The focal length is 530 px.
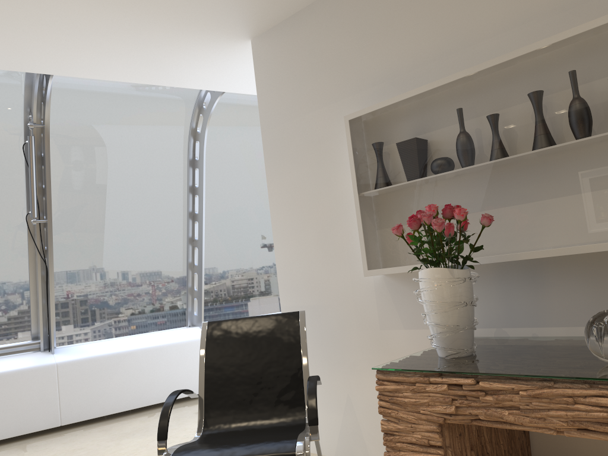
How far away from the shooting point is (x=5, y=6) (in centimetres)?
304

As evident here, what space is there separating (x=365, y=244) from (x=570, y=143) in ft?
3.79

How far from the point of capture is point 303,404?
9.29 feet

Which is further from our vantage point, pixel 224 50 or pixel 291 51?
pixel 224 50

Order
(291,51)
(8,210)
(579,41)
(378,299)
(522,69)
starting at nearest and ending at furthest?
(579,41)
(522,69)
(378,299)
(291,51)
(8,210)

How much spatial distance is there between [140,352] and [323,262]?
2836mm

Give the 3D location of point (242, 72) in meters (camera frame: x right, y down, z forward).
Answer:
(-0.51, -1.30, 4.40)

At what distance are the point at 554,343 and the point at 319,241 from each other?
157cm

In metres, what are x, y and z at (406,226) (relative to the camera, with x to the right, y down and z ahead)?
(0.53, -0.01, 2.74)

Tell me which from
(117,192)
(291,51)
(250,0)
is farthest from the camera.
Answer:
(117,192)

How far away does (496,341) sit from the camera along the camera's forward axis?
7.98 feet

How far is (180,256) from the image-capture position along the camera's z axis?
19.6ft

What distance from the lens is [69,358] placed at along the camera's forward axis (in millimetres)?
5007

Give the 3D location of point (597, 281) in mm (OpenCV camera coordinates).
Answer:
(1264, 229, 2266)

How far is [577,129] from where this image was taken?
85.0 inches

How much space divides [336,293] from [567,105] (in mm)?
1693

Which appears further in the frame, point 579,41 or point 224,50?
point 224,50

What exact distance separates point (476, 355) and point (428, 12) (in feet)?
5.92

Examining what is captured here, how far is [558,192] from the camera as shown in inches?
87.1

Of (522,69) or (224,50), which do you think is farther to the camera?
(224,50)

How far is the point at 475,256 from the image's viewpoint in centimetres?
247

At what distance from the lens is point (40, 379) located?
4.82 meters

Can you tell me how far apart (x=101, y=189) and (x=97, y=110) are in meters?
0.80
